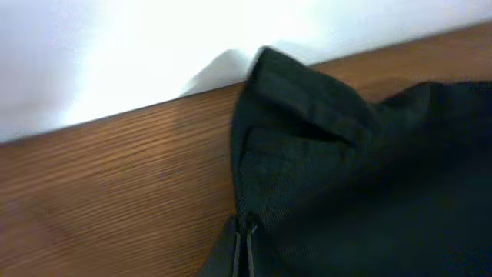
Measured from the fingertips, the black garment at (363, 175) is 0.08 m away.
